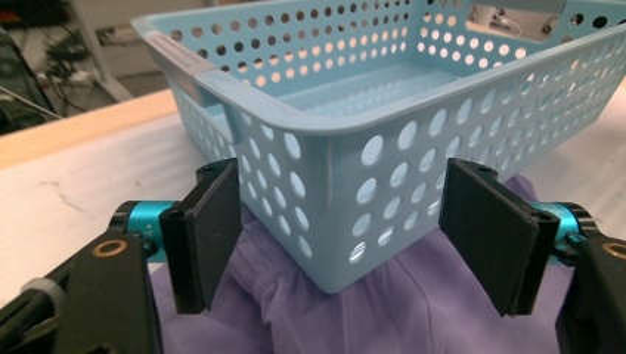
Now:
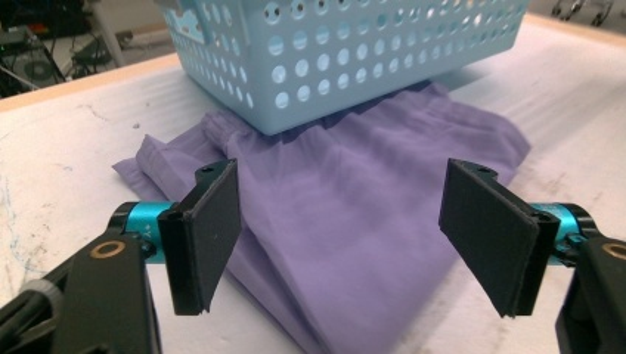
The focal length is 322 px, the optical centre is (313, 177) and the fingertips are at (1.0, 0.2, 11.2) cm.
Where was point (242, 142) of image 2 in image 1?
[289, 299]
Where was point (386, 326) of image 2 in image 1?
out of view
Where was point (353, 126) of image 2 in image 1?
[425, 247]
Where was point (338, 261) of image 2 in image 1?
out of view
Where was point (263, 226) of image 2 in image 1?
out of view
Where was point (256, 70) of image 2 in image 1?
[331, 224]
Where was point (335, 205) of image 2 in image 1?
out of view
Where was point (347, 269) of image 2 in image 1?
out of view
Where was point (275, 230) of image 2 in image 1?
out of view
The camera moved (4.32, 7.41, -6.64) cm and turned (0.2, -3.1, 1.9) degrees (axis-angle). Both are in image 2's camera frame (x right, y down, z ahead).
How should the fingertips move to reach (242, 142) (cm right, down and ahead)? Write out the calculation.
Match in image 1: (289, 299)
Lens distortion: small
With the camera's turn undone = (289, 299) rotated by (-0.2, 3.1, -1.9) degrees = (311, 300)
Shift in y = 300 - 142 = 158 px
Pixels from centre = 300 - 177 = 123 px
Depth = (focal length * move down - pixels from centre * move ahead) / shift = (322 * 7.41 - 123 * (-6.64)) / 158 = (2386.02 - (-816.72)) / 158 = 3202.74 / 158 = 20.3 cm
Right of the camera = (x - centre x) * depth / focal length = (242 - 313) * 20.3 / 322 = -4.5 cm
Down from the camera = (y - centre y) * depth / focal length = (142 - 177) * 20.3 / 322 = -2.2 cm
From the fingertips = (right, down, depth) - fingertips = (-4.5, -2.2, 20.3) - (1.0, 0.2, 11.2) = (-5.5, -2.4, 9.1) cm
Would closing now pinch that exact spot? no
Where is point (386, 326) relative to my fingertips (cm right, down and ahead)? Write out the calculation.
Match in image 1: out of view, so can't triangulate
Depth ~ 13.8 cm
Right of the camera = (x - centre x) * depth / focal length = (386 - 313) * 13.8 / 322 = 3.1 cm
Down from the camera = (y - centre y) * depth / focal length = (326 - 177) * 13.8 / 322 = 6.4 cm
From the fingertips = (right, down, depth) - fingertips = (3.1, 6.4, 13.8) - (1.0, 0.2, 11.2) = (2.1, 6.2, 2.6) cm
Would closing now pinch that exact spot? no
